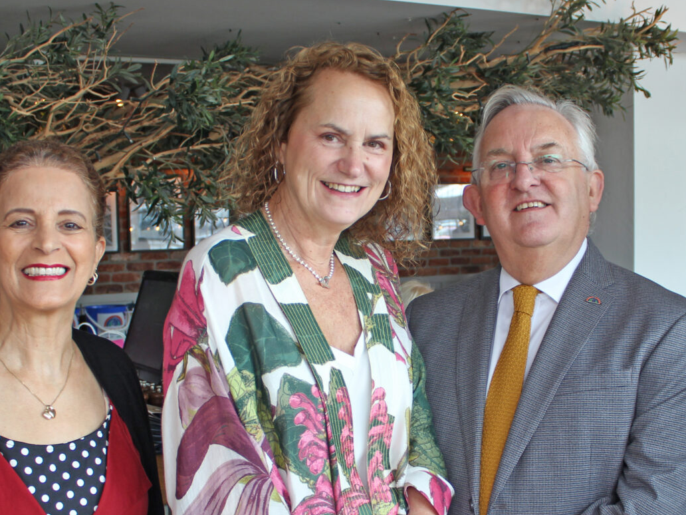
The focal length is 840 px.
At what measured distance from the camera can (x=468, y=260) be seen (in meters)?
8.61

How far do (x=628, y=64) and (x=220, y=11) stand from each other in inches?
80.9

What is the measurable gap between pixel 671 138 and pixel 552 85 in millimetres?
1090

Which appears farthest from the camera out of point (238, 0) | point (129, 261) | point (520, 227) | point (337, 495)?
point (129, 261)

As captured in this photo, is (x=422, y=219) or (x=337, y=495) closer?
(x=337, y=495)

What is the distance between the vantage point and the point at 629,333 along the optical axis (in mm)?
1586

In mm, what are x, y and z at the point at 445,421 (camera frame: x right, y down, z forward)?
(212, 340, 1710)

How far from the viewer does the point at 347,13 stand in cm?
419

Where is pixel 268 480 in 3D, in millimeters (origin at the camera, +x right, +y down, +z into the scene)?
(-124, 374, 1394)

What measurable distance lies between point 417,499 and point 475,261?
7.20 m

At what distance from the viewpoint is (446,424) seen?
1.70 metres

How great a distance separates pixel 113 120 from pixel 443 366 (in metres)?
2.60

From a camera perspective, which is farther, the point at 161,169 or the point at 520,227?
the point at 161,169

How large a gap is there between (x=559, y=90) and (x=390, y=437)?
3.27 m

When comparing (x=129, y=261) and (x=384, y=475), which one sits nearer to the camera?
(x=384, y=475)

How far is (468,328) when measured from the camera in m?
1.80

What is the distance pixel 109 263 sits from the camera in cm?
701

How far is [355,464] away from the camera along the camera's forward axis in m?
1.50

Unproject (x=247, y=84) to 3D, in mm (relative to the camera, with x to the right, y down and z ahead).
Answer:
(-452, -823, 4152)

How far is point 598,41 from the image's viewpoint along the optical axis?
4.31 m

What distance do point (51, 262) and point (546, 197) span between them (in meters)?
0.96

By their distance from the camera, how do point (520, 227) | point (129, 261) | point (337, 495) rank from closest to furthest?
1. point (337, 495)
2. point (520, 227)
3. point (129, 261)

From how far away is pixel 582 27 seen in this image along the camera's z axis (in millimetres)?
4558
